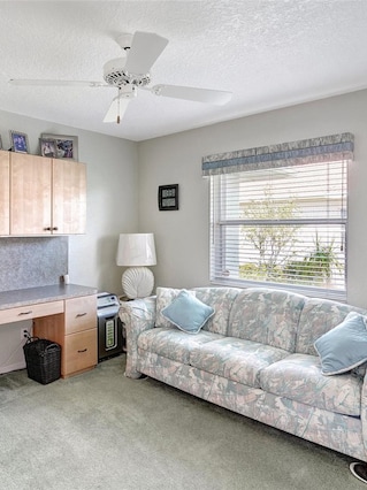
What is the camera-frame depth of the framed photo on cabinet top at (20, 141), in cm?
345.9
